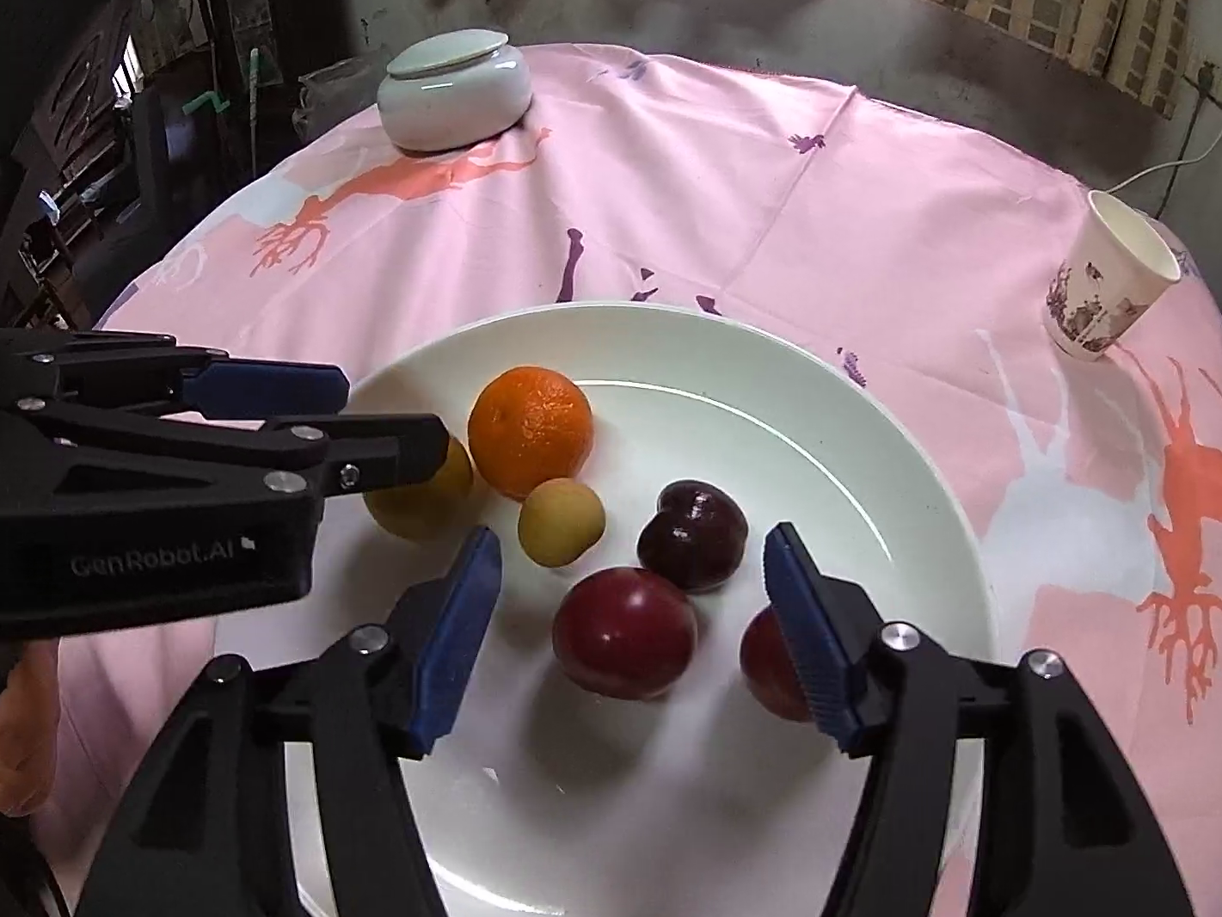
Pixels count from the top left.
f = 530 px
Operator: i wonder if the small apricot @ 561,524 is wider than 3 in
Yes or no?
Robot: No
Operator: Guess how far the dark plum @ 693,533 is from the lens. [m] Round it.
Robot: About 0.15 m from the camera.
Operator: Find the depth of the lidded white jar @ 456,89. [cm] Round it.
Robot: I'd say 35 cm.
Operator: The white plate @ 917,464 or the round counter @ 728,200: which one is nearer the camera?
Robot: Should be the white plate.
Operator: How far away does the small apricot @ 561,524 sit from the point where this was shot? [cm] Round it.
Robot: 15 cm or so.
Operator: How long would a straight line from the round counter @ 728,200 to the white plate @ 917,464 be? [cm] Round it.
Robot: They're about 22 cm apart.
